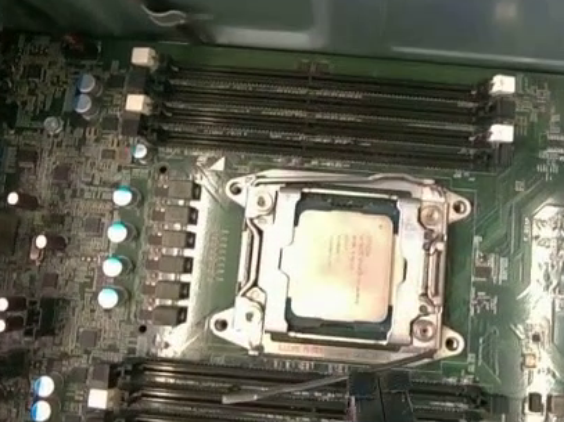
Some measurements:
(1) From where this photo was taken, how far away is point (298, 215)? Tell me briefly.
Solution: I'd say 0.226 metres.
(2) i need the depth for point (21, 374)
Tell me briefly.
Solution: Roughly 0.235 metres from the viewpoint.
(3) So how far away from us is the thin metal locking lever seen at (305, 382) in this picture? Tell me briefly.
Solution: Roughly 0.222 metres.
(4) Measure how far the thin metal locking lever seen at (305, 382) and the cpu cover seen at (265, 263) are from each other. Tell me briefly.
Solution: About 0.050 metres.
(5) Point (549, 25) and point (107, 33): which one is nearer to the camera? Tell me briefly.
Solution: Point (549, 25) sits closer.
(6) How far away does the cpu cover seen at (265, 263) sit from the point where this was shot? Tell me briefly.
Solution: It's about 0.225 metres away.
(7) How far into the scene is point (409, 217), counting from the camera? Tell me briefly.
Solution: It's about 0.219 metres away.
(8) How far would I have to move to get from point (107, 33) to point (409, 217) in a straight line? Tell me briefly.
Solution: Somewhere around 0.153 metres.
